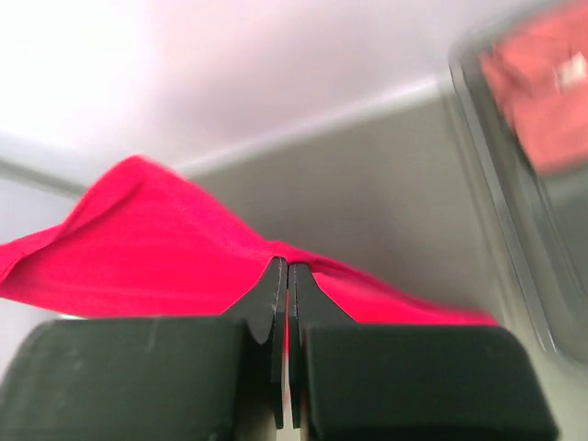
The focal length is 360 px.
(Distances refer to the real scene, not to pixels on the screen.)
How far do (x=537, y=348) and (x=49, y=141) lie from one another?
0.909 m

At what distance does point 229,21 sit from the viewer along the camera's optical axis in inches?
18.19

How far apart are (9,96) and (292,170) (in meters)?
0.489

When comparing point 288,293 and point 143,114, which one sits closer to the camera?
point 288,293

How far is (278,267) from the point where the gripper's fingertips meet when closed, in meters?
0.026

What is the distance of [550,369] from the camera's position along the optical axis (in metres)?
0.410

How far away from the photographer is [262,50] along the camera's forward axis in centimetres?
51.2

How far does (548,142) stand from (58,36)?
25.38 inches

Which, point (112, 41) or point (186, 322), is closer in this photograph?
point (186, 322)

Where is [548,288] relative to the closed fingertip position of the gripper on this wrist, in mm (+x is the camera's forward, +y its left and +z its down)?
(279, -307, 65)

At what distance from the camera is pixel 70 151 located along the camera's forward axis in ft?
2.538

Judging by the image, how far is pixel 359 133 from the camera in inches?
23.71

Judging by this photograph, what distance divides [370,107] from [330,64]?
0.107m

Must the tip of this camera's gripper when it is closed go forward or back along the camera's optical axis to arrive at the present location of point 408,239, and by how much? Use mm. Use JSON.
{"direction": "forward", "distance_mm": 374}

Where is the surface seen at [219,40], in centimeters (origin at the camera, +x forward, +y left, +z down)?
(49.2, 10.5, -24.6)

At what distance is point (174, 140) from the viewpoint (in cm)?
74.0

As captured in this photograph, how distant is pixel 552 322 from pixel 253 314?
0.469 m

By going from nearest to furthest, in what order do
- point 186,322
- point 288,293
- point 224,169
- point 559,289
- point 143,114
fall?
1. point 186,322
2. point 288,293
3. point 559,289
4. point 143,114
5. point 224,169

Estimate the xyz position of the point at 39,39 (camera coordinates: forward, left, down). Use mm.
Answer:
(482, 345, -243)

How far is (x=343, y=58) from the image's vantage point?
530 millimetres

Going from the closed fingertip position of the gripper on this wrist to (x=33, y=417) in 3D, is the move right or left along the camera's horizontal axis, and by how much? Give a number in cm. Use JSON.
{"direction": "left", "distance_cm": 1.9}

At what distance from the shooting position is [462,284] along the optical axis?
1.560ft

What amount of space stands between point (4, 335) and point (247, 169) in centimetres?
61.0

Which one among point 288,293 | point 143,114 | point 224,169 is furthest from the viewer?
point 224,169

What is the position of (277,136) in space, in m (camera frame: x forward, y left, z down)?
(0.692, 0.035, -0.161)

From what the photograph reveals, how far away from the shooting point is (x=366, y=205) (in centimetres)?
56.8

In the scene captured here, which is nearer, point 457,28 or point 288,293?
point 288,293
